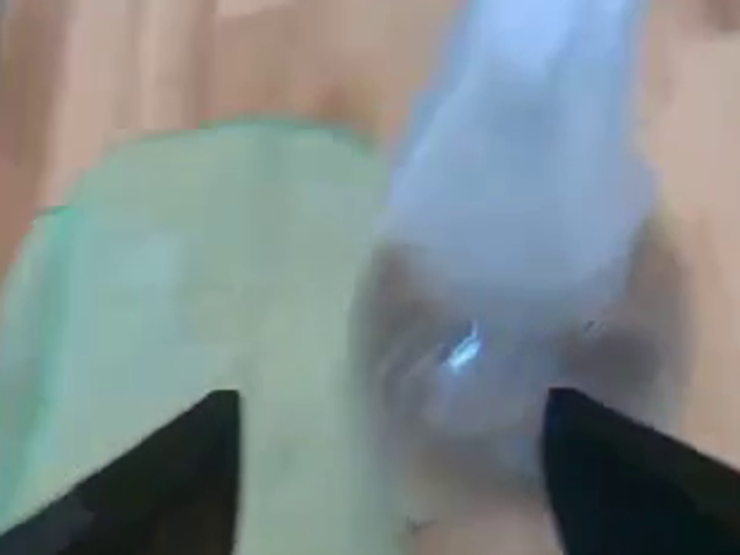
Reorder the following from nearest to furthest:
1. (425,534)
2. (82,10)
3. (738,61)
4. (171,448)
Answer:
(171,448) < (425,534) < (738,61) < (82,10)

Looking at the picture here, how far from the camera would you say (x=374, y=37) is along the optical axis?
0.406 m

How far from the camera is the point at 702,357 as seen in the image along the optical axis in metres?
0.302

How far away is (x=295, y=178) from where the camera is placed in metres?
0.360

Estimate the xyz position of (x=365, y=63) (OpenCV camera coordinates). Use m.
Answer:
(-0.003, -0.110, 0.399)

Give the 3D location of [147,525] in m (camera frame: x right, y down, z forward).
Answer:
(-0.018, 0.021, 0.062)

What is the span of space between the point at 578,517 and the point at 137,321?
0.266 m

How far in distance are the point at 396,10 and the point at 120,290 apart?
20.9 cm

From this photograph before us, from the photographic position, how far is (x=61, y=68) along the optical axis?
430 mm

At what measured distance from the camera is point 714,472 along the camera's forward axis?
79 mm

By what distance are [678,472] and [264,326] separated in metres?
0.267

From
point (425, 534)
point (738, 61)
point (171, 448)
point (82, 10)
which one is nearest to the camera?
point (171, 448)

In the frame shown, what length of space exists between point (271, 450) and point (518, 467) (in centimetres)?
9.7

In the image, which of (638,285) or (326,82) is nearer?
(638,285)

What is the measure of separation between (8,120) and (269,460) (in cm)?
25.3

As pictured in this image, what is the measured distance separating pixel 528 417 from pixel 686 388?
6.1 centimetres

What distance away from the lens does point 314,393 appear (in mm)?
317

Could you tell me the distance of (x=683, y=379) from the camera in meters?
0.299

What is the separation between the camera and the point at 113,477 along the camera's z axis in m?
0.072

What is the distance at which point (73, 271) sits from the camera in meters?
0.335

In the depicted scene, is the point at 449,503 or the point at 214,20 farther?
the point at 214,20

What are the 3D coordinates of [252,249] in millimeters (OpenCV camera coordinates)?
(-54, -13, 351)

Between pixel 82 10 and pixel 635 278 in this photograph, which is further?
pixel 82 10
